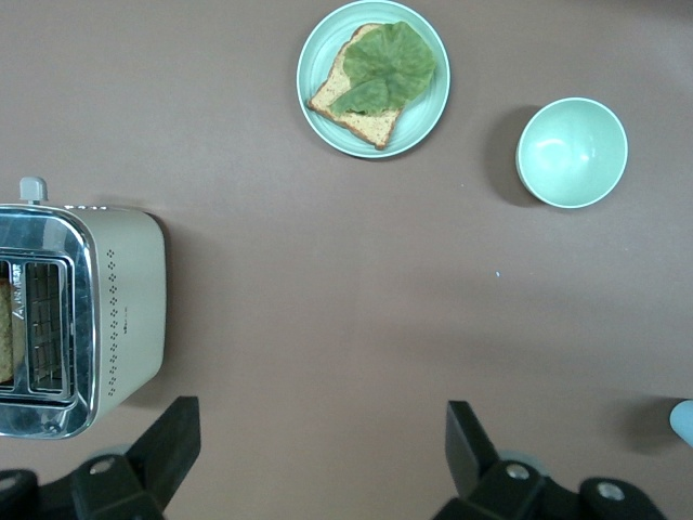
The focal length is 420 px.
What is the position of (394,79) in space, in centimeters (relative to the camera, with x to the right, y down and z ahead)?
(5.8, -23.8, 53.7)

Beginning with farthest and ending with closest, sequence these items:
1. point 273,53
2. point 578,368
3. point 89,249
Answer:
point 578,368, point 273,53, point 89,249

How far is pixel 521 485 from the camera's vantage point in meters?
0.098

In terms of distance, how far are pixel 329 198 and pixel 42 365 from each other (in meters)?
0.394

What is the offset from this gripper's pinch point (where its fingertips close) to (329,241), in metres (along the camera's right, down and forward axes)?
(-0.018, -0.095, 0.426)

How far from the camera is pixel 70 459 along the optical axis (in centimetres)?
64.1

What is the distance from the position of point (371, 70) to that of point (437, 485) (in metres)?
0.597

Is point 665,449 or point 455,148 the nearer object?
point 455,148

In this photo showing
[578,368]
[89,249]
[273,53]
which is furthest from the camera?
[578,368]

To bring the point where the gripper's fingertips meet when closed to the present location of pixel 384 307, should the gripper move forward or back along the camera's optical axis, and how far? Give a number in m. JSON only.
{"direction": "forward", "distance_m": 0.434}

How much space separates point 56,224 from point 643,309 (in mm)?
742

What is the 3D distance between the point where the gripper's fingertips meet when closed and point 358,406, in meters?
0.476

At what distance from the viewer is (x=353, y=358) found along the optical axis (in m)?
0.609

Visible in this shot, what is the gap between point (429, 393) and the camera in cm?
61.1

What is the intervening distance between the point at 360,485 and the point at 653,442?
1.431 ft

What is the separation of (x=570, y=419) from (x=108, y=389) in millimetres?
618

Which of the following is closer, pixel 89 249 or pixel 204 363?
pixel 89 249

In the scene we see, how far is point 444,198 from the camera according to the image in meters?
0.579

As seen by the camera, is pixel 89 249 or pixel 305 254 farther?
pixel 305 254

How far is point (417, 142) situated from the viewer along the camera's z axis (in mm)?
554

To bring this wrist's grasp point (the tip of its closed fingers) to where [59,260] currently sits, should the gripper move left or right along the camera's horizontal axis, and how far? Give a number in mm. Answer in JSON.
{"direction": "left", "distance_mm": 289}

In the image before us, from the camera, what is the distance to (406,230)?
1.920ft

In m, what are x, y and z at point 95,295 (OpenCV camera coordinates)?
(-0.267, 0.032, 0.438)

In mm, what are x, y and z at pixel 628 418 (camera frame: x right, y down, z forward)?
(407, 225, 607)

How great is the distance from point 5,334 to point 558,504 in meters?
0.547

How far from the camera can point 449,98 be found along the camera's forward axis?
1.849 ft

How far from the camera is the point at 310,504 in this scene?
0.636 meters
